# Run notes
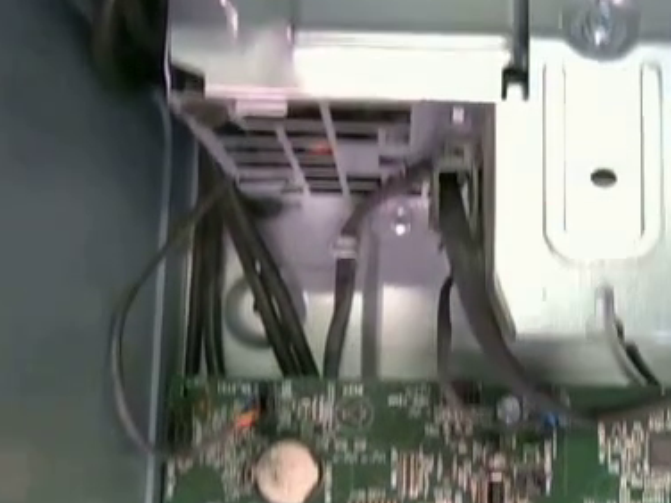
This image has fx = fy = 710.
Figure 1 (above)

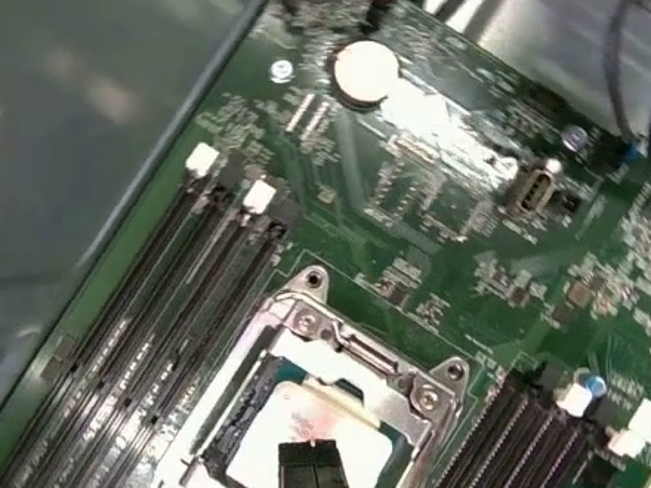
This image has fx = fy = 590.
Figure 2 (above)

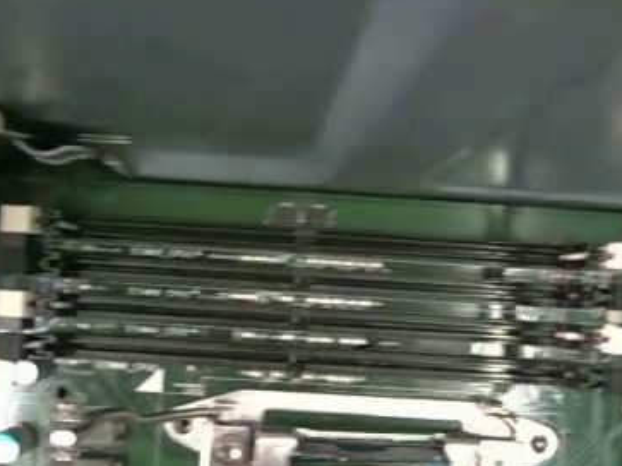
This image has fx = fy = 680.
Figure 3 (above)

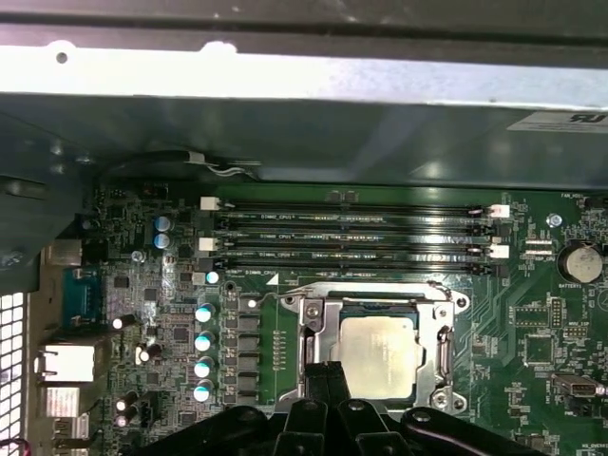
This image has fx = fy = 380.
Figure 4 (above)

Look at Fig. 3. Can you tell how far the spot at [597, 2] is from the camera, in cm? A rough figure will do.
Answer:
8 cm
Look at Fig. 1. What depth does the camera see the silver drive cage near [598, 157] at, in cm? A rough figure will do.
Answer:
15 cm
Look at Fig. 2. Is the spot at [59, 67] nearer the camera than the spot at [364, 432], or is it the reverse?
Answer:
the spot at [59, 67]
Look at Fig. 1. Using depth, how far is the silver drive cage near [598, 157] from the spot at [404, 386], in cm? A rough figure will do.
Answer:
11 cm
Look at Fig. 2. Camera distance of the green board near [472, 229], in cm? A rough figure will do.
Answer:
20 cm
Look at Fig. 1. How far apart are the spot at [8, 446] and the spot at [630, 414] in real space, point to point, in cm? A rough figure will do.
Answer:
17 cm
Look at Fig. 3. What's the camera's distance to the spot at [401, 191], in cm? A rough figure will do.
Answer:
18 cm
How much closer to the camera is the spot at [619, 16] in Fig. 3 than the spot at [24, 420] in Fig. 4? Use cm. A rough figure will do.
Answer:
9 cm
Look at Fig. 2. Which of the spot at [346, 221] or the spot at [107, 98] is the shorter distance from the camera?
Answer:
the spot at [107, 98]
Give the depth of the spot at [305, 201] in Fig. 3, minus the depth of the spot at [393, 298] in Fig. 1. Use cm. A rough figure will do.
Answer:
-7 cm
